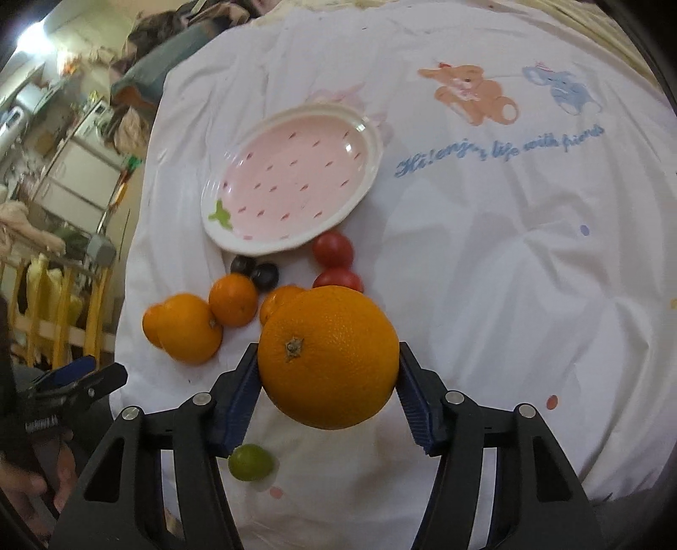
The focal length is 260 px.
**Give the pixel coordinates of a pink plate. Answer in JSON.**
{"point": [360, 127]}

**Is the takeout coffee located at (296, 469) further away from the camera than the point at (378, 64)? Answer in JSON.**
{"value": null}

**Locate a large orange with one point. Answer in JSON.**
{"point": [328, 358]}

